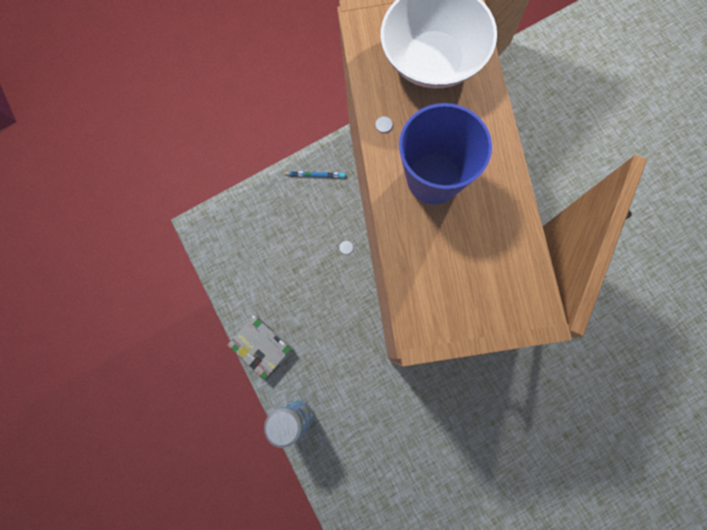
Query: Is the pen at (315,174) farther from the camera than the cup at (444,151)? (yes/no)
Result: yes
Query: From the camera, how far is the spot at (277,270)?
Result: about 80.3 cm
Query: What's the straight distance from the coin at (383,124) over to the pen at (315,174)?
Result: about 34.0 cm
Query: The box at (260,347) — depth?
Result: about 74.8 cm
